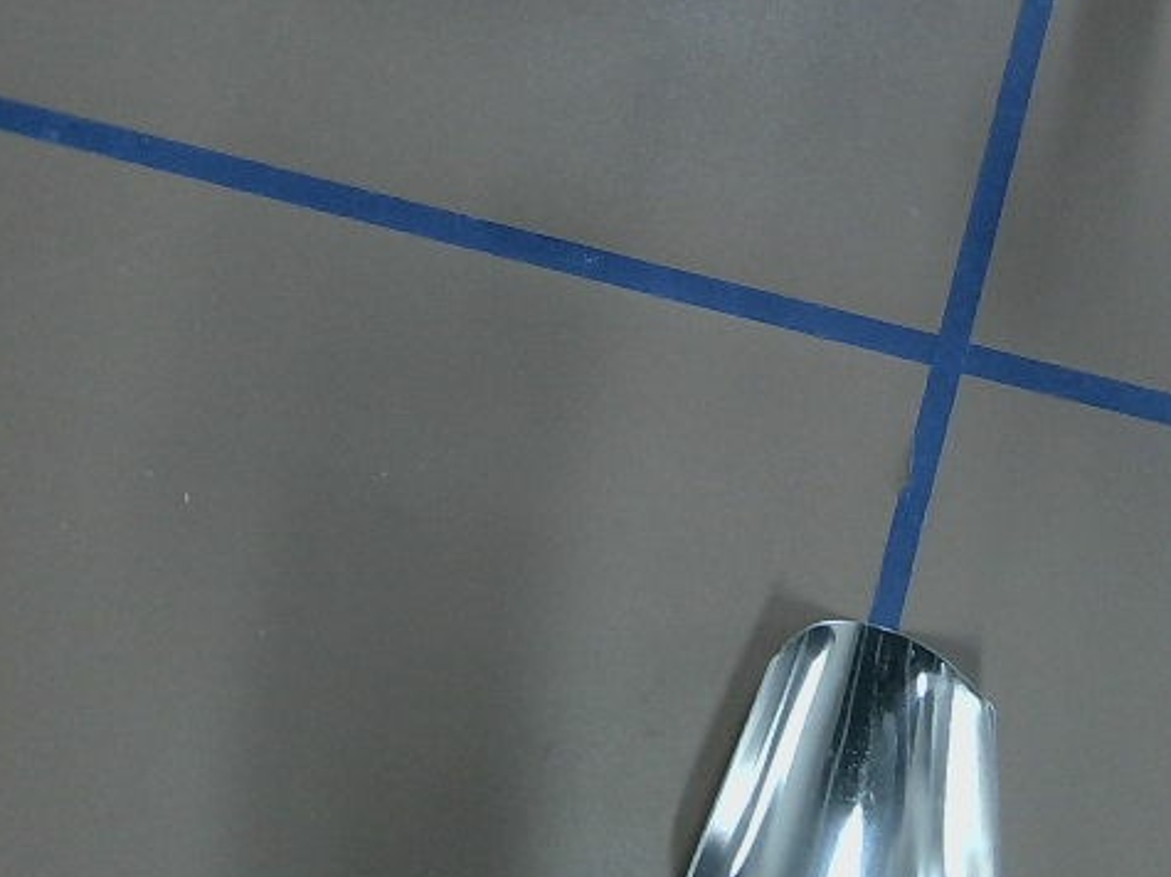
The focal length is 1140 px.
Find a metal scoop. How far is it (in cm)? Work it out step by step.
Location: (846, 833)
Opposite edges: (708, 812), (997, 812)
Size in the image = 997 − 708 = 289 px
True size ≈ 8.7 cm
Depth = focal length × true size / size in the image = 1140 × 8.7 / 289 = 34.3 cm
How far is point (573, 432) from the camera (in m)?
0.356
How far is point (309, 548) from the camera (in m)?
0.352
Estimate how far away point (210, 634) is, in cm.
34.9
